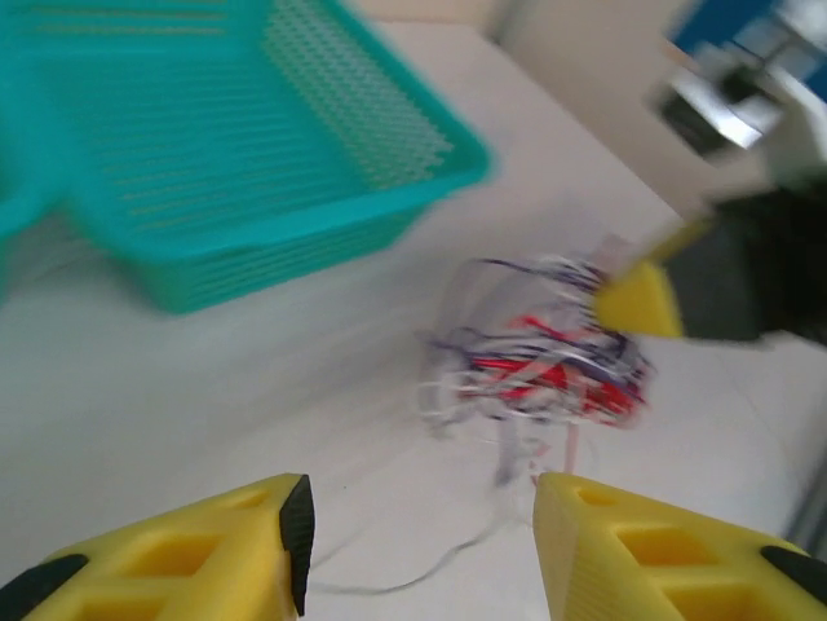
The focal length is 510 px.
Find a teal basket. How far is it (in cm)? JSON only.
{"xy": [242, 145], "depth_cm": 42.5}
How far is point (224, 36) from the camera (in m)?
0.488
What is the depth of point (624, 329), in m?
0.231
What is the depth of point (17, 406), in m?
0.254
